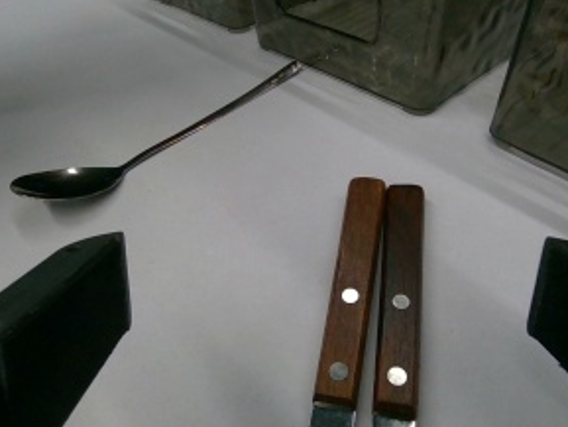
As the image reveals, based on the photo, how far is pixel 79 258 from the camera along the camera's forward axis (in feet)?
0.26

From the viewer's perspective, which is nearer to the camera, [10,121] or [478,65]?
[478,65]

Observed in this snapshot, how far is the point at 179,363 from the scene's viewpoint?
14.9 centimetres

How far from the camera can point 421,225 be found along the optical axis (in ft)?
0.54

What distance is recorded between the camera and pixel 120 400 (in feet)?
0.47

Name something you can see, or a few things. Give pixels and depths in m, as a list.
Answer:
- spoon (166, 142): 0.242 m

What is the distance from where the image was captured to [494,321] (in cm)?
14.6

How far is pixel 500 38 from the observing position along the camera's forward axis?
242 millimetres

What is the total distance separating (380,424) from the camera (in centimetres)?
12.4

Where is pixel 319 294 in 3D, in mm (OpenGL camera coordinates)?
(13, -31, -162)

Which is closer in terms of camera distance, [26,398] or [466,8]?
[26,398]

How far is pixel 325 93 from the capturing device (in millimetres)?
259

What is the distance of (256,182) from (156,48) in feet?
0.61

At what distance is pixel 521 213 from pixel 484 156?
0.04m

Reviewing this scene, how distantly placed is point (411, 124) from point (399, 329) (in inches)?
5.00

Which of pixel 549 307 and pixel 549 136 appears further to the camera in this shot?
pixel 549 136

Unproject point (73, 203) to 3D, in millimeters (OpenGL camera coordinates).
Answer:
(-106, 5, -216)

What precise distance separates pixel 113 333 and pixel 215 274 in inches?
3.55
